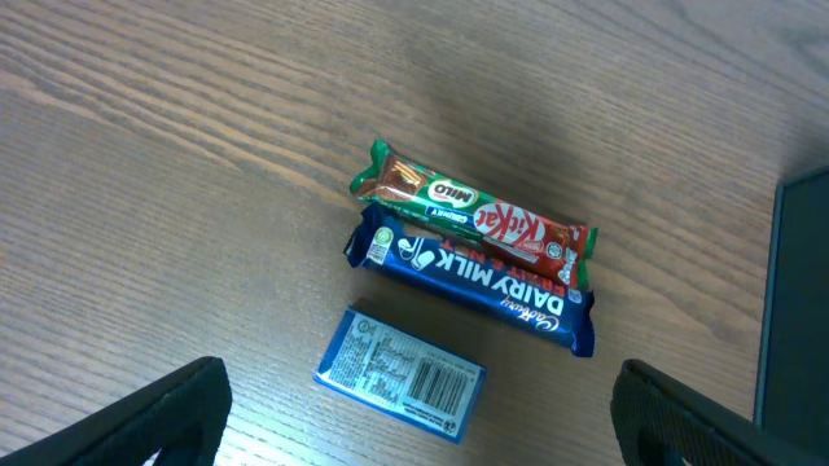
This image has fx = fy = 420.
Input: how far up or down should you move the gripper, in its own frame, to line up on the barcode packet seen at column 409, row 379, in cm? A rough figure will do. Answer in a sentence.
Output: For the arm to point straight at the barcode packet seen at column 409, row 379, its up/down shift in the gripper's own frame is 8 centimetres down.
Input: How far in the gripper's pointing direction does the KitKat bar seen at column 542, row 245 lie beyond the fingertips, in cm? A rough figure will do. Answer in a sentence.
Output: In the gripper's forward direction, the gap from the tips to the KitKat bar seen at column 542, row 245 measures 13 centimetres.
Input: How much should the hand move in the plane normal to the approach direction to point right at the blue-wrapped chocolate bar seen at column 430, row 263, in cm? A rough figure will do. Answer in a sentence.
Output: The alignment correction needed for the blue-wrapped chocolate bar seen at column 430, row 263 in the end effector's frame is 1 centimetre to the right and 4 centimetres down.
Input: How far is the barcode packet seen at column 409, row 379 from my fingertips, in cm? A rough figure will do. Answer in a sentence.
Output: The distance separating the barcode packet seen at column 409, row 379 from the fingertips is 11 centimetres.
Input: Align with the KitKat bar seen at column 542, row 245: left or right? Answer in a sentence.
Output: Aligning the TCP with the KitKat bar seen at column 542, row 245 requires a shift to the right.
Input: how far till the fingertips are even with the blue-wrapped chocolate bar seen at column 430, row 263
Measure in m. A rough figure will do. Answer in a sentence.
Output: Along the tool axis, the blue-wrapped chocolate bar seen at column 430, row 263 sits beyond the tool tip by 0.12 metres.
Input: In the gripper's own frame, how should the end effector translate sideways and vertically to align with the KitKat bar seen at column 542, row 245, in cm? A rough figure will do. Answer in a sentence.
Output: The sideways and vertical offset from the gripper's axis to the KitKat bar seen at column 542, row 245 is 7 centimetres right and 4 centimetres down.
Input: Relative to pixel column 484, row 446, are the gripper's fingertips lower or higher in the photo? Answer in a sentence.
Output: In the photo, the gripper's fingertips appear higher than pixel column 484, row 446.
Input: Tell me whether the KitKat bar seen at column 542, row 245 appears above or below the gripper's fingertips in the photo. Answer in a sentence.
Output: The KitKat bar seen at column 542, row 245 appears above the gripper's fingertips in the photo.
